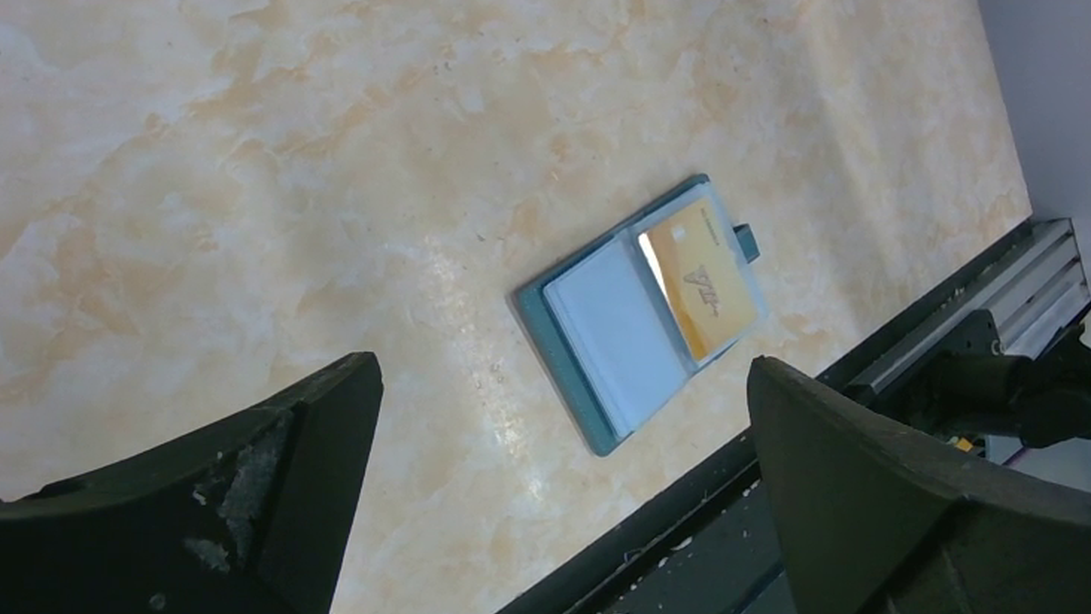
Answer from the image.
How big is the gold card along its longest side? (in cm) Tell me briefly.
It's about 8.5cm long.

